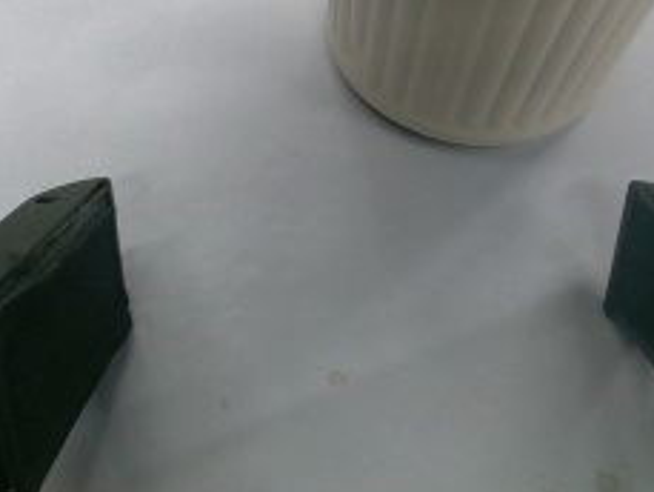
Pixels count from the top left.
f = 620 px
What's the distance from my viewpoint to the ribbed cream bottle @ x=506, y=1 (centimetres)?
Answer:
8.7 cm
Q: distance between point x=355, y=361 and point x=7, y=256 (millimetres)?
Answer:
55 mm
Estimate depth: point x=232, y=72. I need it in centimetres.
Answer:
12.4 cm
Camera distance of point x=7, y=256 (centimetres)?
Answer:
7.1 cm
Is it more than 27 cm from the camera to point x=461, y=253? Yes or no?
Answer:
no
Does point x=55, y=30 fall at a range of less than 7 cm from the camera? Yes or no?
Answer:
no
